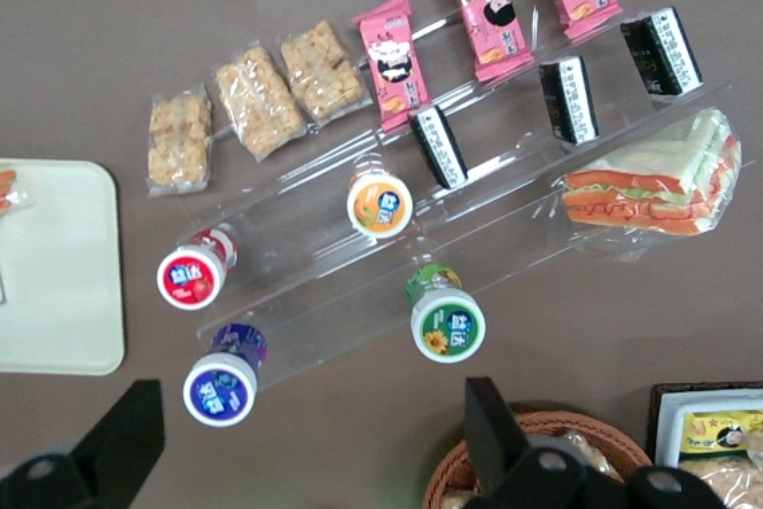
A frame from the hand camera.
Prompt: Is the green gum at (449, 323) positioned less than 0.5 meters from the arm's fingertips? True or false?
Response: true

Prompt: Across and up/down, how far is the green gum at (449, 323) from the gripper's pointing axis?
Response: 0.082 meters to the right, 0.064 meters down

